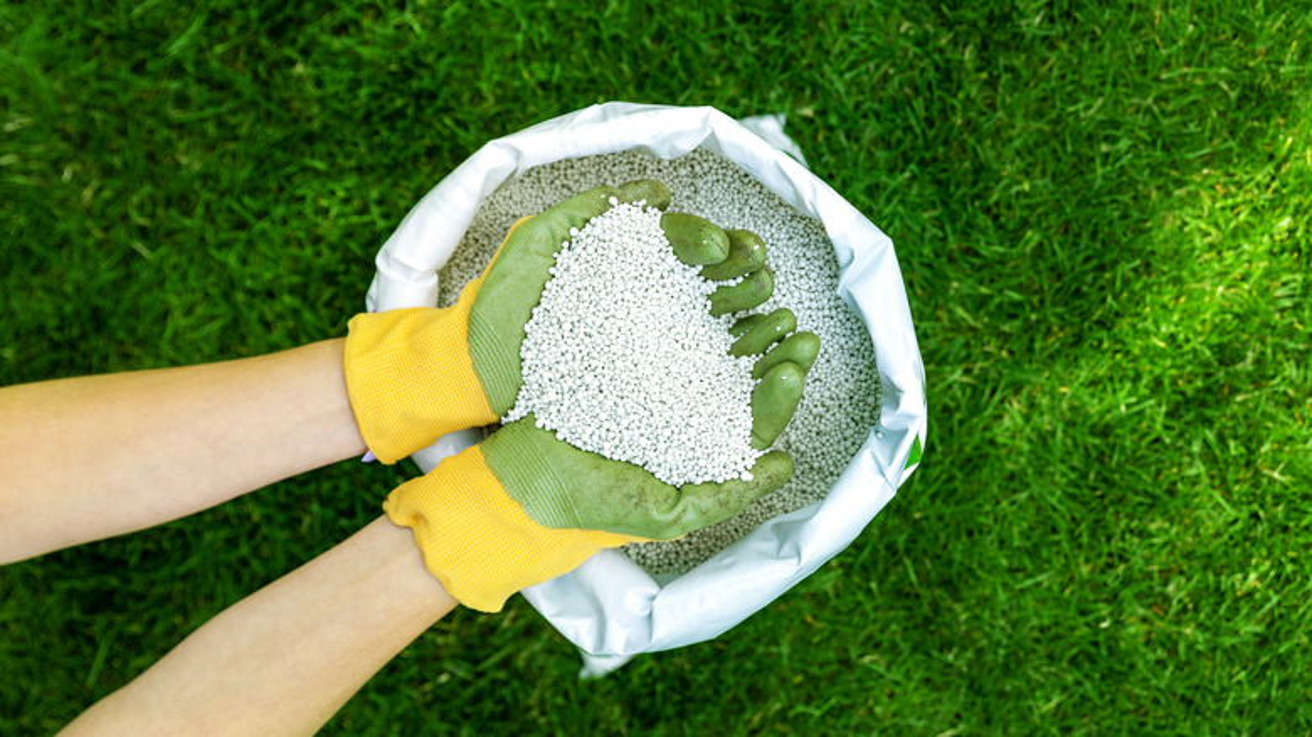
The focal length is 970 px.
* **the glove finger at (725, 495) length estimate:** 7.8 centimeters
* **estimated width of the open bag of fertilizer at (821, 290):** 29.6 centimeters
* **the glove finger at (725, 495) est. width:** 1.8 centimeters
* **the glove finger at (725, 495) z-depth:** 51.8 centimeters
* **the handful of fertilizer at (661, 345) span across:** 14.2 centimeters
* **closer one (the green garden glove at (493, 318), the open bag of fertilizer at (821, 290)):** the green garden glove
* **the yellow glove cuff at (486, 534) major axis length:** 10.2 centimeters
